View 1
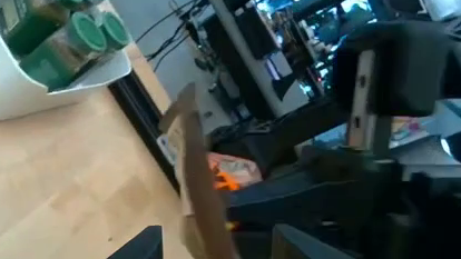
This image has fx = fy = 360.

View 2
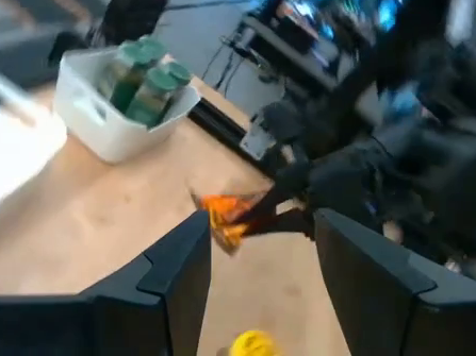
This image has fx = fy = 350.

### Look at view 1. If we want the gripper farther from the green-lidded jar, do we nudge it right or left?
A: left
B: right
B

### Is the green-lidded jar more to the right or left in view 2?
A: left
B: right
A

